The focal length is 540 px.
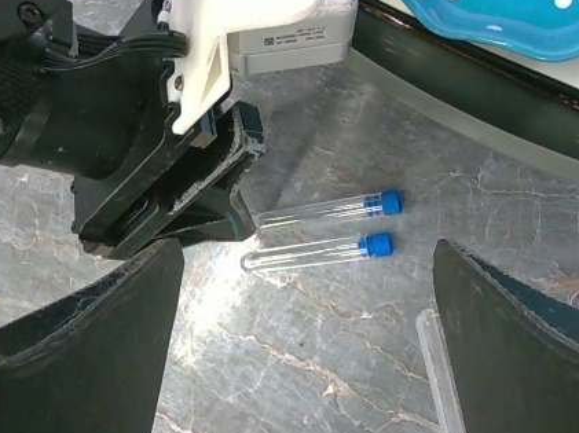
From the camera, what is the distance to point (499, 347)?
3.85 inches

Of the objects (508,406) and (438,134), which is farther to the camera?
(438,134)

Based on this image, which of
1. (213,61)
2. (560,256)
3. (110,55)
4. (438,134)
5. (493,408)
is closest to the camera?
(493,408)

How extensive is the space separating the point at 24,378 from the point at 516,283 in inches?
3.46

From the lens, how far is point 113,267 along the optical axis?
1.157ft

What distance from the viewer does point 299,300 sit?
309 millimetres

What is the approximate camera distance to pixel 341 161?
11.96 inches

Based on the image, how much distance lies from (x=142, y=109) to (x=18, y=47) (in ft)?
0.152

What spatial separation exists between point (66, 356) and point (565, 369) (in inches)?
2.80

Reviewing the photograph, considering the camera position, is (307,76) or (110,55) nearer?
(110,55)

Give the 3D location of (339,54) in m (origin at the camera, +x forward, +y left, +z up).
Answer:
(0.173, -0.016, 0.053)

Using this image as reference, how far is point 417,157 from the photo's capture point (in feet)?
0.949

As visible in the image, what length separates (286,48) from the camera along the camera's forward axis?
0.544 ft

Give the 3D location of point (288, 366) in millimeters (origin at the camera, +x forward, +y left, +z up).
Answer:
(310, 0, -84)

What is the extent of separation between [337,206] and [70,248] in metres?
0.185

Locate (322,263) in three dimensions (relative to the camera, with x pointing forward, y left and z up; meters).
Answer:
(0.305, -0.019, -0.026)

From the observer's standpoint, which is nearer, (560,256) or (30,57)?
(30,57)

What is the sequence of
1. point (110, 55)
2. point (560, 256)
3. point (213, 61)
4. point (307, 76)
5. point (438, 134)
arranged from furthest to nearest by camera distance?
point (307, 76) → point (438, 134) → point (560, 256) → point (110, 55) → point (213, 61)

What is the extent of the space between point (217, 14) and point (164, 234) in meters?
0.118

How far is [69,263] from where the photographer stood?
0.365 m

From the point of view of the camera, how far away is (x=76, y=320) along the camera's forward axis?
0.093 meters

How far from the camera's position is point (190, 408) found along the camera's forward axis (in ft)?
1.082

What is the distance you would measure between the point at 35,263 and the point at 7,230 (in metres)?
0.034
